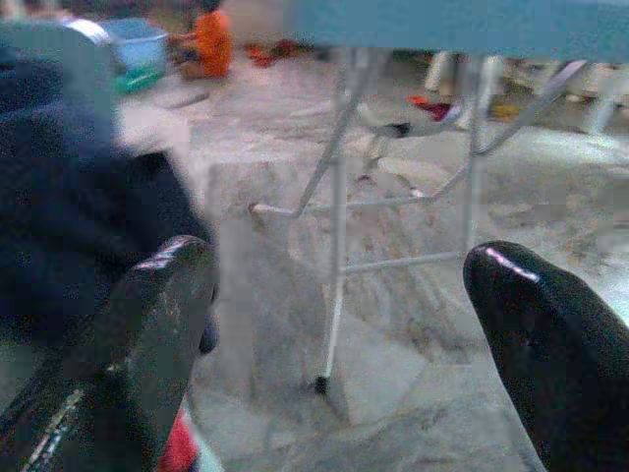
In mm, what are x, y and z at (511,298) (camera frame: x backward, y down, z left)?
(-80, 12, -39)

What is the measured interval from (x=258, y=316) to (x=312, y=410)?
0.25m

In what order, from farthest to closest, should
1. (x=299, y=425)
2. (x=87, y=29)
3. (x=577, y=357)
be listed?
1. (x=299, y=425)
2. (x=87, y=29)
3. (x=577, y=357)

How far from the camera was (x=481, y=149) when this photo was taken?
895 mm

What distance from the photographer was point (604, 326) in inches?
2.44

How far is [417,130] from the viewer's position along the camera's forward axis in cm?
83.4

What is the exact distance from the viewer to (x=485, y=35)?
0.880ft

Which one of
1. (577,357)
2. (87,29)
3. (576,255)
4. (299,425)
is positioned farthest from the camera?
(576,255)

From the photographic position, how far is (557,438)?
66mm

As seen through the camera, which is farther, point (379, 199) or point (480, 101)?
point (379, 199)

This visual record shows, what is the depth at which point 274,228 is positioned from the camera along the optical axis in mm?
1167

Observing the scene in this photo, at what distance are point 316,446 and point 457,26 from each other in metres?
0.74

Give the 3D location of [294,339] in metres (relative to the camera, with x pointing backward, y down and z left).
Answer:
(-0.910, 0.235, 0.054)

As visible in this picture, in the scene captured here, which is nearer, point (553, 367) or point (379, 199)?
point (553, 367)

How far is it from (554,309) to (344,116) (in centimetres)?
62.9

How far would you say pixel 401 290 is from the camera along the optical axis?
105.5 cm

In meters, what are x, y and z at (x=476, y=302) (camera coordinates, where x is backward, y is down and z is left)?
(-0.097, 0.016, -0.038)

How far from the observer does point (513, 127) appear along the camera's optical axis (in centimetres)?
80.8

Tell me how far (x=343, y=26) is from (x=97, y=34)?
12.89 inches

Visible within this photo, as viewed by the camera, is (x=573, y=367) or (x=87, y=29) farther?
(x=87, y=29)

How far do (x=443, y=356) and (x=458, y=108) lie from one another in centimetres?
56.0

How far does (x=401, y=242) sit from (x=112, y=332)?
1.16 m

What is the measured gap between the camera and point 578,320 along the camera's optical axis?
6.4 centimetres
